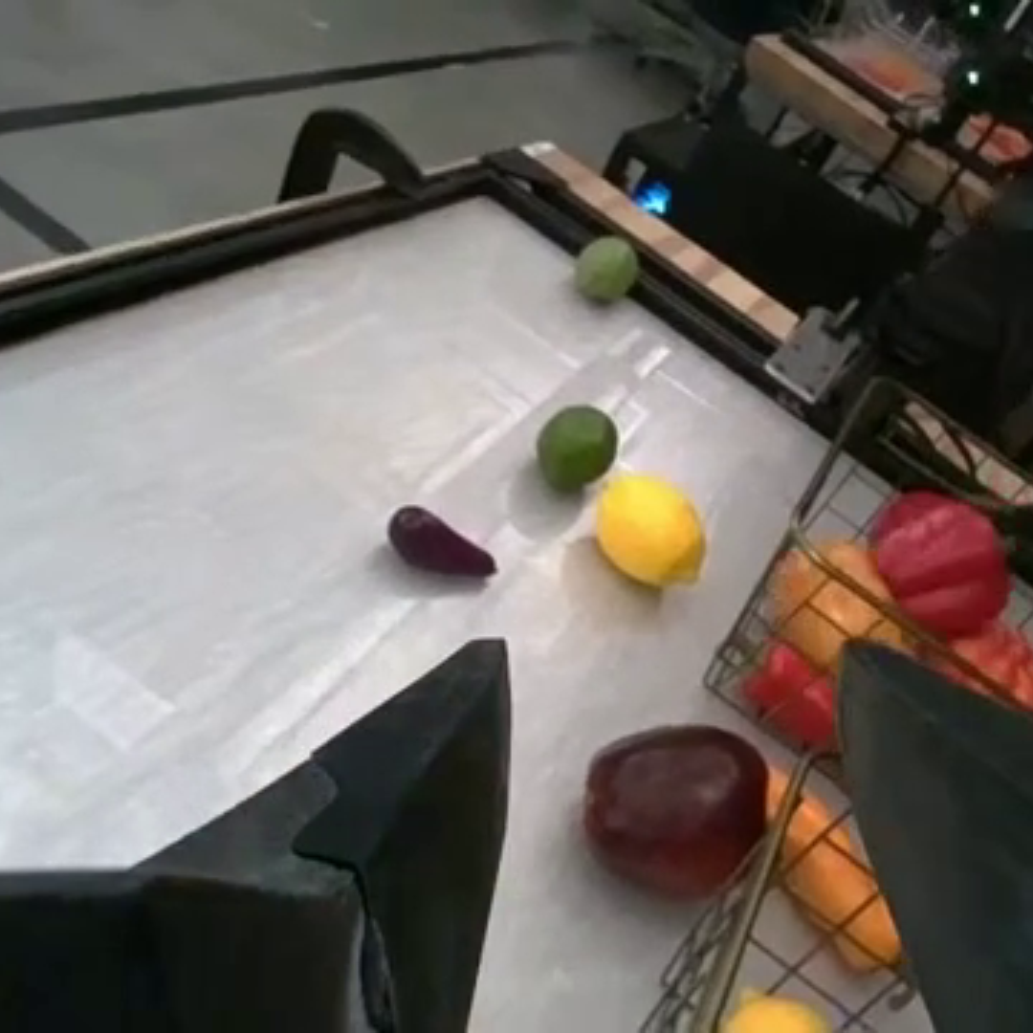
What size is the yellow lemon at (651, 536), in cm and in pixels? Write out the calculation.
Actual size ≈ 5.8 cm
Edge pixels: (651, 477), (651, 583)
Size in the image = 583 − 477 = 106 px
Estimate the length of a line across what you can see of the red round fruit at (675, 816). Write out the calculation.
Actual size ≈ 6.6 cm
Edge pixels: (675, 727), (675, 896)
Size in the image = 896 − 727 = 169 px
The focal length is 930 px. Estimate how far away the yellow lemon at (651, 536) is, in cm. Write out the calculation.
Depth = focal length × actual size / size in the image = 930 × 5.8 / 106 = 50.9 cm
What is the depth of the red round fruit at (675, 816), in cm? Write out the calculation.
Depth = focal length × actual size / size in the image = 930 × 6.6 / 169 = 36.3 cm
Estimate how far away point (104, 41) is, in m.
2.417
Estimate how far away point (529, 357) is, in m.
0.638
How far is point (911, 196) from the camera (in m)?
1.933
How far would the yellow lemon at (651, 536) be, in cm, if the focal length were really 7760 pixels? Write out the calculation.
Depth = focal length × actual size / size in the image = 7760 × 5.8 / 106 = 424.6 cm
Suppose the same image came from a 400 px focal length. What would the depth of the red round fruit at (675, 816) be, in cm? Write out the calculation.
Depth = focal length × actual size / size in the image = 400 × 6.6 / 169 = 15.6 cm
